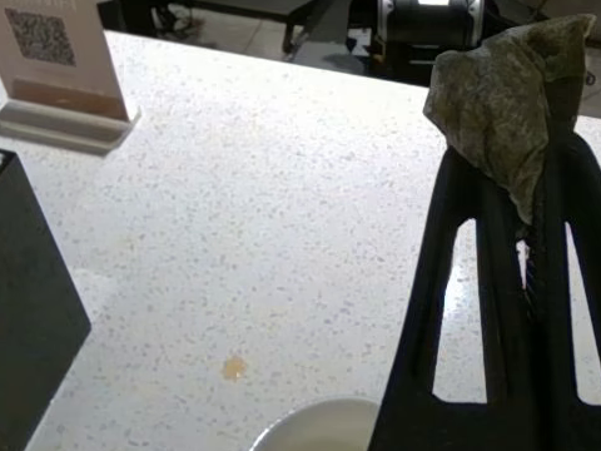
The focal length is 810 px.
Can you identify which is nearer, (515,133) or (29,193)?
(515,133)

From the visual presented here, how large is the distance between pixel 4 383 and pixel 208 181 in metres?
0.204

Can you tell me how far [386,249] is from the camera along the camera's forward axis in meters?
0.548

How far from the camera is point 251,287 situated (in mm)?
541

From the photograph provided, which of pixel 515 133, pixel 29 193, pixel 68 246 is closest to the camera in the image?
pixel 515 133

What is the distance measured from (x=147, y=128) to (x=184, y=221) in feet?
0.329

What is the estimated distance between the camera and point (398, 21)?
54.52 inches

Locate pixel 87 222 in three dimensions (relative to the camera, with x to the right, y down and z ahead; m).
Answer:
(-0.143, -0.003, 0.590)

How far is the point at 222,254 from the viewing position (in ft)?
1.838

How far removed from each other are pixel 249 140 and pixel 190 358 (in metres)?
0.186

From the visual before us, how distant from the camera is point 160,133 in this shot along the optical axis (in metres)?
0.639

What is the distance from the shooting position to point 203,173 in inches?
23.98

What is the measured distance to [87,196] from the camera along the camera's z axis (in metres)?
0.605

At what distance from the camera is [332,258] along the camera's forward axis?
0.549 meters

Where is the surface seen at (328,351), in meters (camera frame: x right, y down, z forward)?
(0.019, 0.077, 0.505)

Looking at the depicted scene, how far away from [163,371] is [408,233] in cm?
17.9

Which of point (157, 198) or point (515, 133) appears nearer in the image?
point (515, 133)

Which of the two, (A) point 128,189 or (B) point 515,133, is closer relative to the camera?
(B) point 515,133

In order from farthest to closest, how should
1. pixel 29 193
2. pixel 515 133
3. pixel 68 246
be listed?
1. pixel 68 246
2. pixel 29 193
3. pixel 515 133

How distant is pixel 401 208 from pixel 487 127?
452 millimetres

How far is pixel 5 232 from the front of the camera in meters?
0.430

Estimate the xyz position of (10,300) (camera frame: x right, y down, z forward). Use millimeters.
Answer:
(-145, 37, 447)

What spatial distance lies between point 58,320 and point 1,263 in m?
0.070
